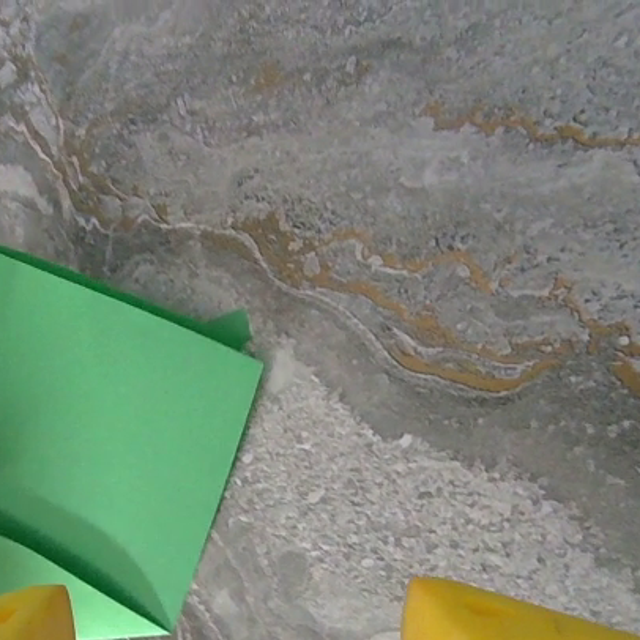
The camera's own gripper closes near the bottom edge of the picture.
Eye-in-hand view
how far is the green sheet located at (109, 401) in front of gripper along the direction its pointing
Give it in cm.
9.9 centimetres ahead.
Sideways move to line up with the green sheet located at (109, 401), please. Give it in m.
Close to 0.038 metres to the left.
